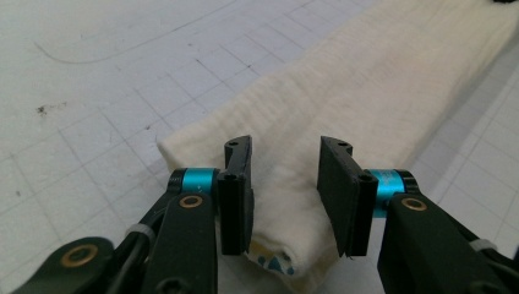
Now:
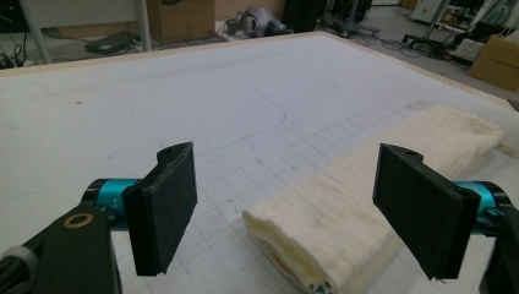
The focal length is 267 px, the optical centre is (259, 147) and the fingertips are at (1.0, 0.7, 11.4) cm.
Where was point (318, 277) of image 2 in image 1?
[268, 249]
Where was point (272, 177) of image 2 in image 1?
[217, 83]
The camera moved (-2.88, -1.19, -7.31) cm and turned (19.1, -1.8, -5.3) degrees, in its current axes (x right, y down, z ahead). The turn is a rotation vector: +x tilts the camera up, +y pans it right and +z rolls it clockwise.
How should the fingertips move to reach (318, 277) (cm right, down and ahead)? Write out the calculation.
In image 1: (268, 249)
Lens distortion: small
Without the rotation = (268, 249) rotated by (-19.1, 1.8, 5.3) degrees = (263, 372)
Disparity in y = 372 - 277 = 95 px
Pixels from centre = 372 - 147 = 225 px
Depth = (focal length × move down - pixels from centre × move ahead) / disparity = (267 × (-1.19) - 225 × (-7.31)) / 95 = (-317.73 - (-1644.75)) / 95 = 1327.02 / 95 = 14.0 cm
Right of the camera = (x - centre x) × depth / focal length = (318 - 259) × 14.0 / 267 = 3.1 cm
Down from the camera = (y - centre y) × depth / focal length = (277 - 147) × 14.0 / 267 = 6.8 cm
Offset = (right, down, depth) - fingertips = (3.1, 6.8, 14.0) - (1.0, 0.7, 11.4) = (2.1, 6.1, 2.6) cm
Between the fingers? no
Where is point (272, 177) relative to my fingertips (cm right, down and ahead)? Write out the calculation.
In image 1: (217, 83)
Lens distortion: small
Without the rotation = (217, 83) rotated by (-19.1, 1.8, 5.3) degrees = (228, 170)
Disparity in x = 228 - 272 = -44 px
Pixels from centre = 228 - 259 = -31 px
Depth = (focal length × move right - pixels from centre × move ahead) / disparity = (267 × (-2.88) - (-31) × (-7.31)) / (-44) = (-768.96 - 226.61) / (-44) = -995.57 / (-44) = 22.6 cm
Right of the camera = (x - centre x) × depth / focal length = (272 - 259) × 22.6 / 267 = 1.1 cm
Down from the camera = (y - centre y) × depth / focal length = (177 - 147) × 22.6 / 267 = 2.5 cm
Offset = (right, down, depth) - fingertips = (1.1, 2.5, 22.6) - (1.0, 0.7, 11.4) = (0.1, 1.8, 11.2) cm
Between the fingers? no
